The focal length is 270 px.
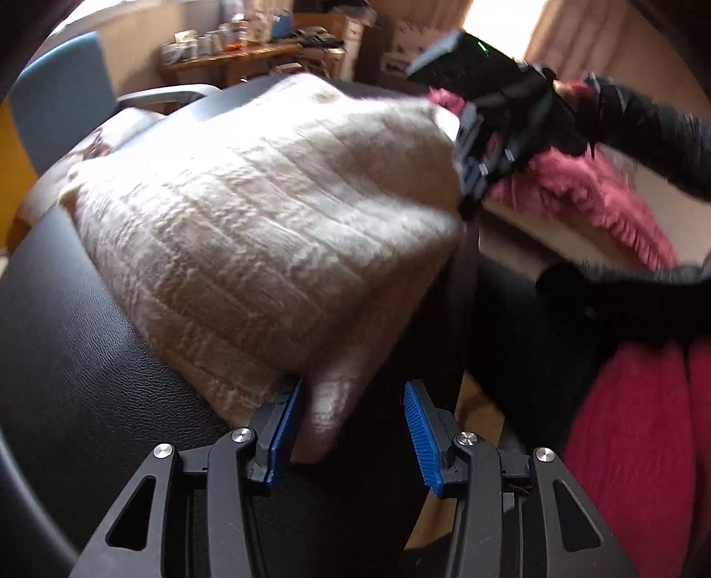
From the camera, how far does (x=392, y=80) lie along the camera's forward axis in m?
1.782

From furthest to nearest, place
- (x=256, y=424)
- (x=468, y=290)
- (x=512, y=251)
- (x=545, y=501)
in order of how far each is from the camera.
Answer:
(x=512, y=251) > (x=468, y=290) > (x=256, y=424) > (x=545, y=501)

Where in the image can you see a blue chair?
[58, 102]

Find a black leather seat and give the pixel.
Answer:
(89, 378)

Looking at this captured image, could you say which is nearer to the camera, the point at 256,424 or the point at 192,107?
the point at 256,424

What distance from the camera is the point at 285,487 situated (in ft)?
0.431

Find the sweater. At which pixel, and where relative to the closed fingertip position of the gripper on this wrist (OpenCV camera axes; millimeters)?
(267, 231), offset (-33, -66, -31)

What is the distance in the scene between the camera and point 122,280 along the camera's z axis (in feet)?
0.289

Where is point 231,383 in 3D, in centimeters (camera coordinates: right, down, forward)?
(-5.0, 2.9, 10.2)

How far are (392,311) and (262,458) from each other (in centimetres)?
8.8

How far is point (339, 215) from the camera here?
0.118m

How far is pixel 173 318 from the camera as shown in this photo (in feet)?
0.302

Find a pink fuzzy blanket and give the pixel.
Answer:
(591, 196)

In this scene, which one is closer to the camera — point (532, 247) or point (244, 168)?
point (244, 168)

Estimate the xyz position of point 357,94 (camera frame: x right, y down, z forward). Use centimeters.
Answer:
(0.8, -46.9, 45.5)

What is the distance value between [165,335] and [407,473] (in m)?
0.147

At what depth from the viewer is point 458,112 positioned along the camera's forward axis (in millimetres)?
682

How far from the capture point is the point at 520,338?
0.250 metres

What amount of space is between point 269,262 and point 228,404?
0.062 metres

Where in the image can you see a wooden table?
(231, 58)

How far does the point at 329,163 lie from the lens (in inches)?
4.85

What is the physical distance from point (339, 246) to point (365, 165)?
0.058 m
